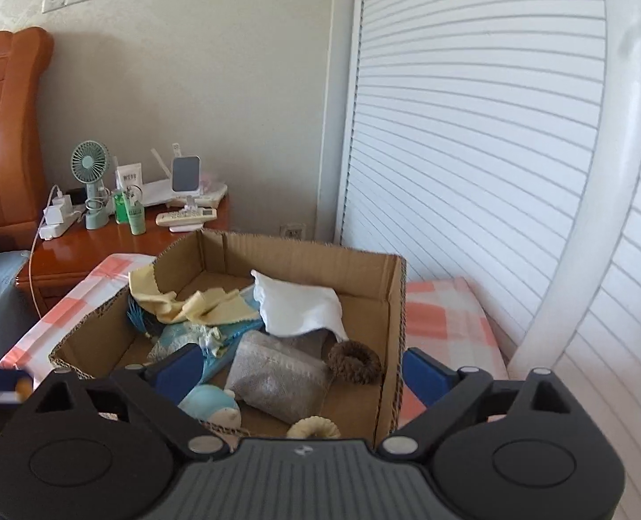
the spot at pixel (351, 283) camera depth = 38.6 cm
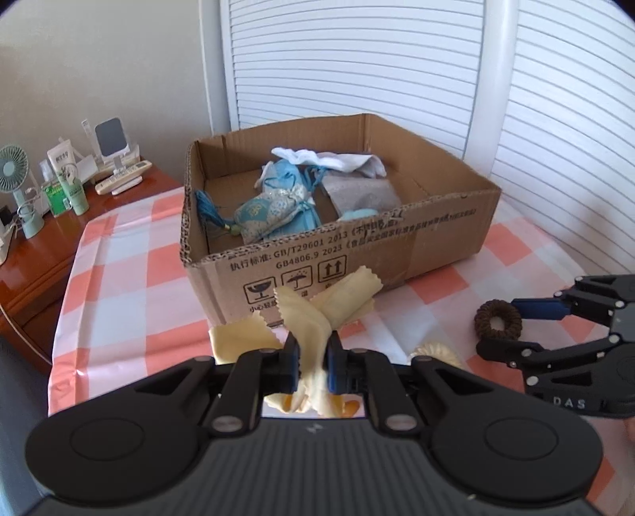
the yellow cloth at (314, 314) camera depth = 14.1 cm
